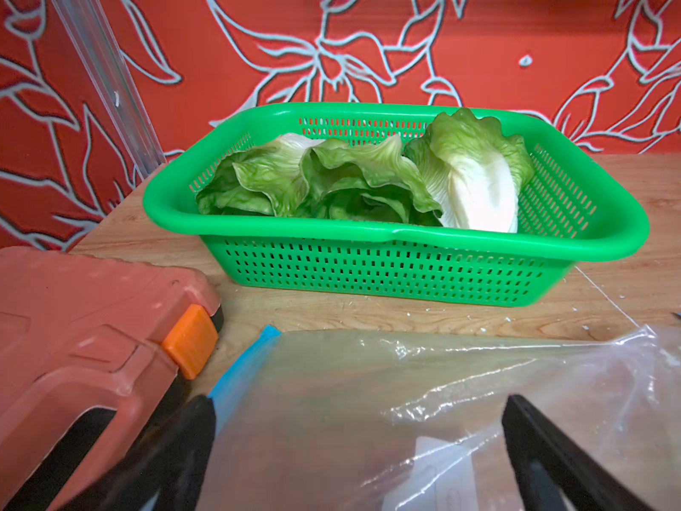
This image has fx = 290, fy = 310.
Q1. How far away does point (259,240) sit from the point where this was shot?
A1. 221 mm

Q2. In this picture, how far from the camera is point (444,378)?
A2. 208 mm

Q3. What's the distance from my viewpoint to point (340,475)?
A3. 173 mm

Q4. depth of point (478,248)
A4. 177 mm

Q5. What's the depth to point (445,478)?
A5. 166 mm

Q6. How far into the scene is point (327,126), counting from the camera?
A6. 379 mm

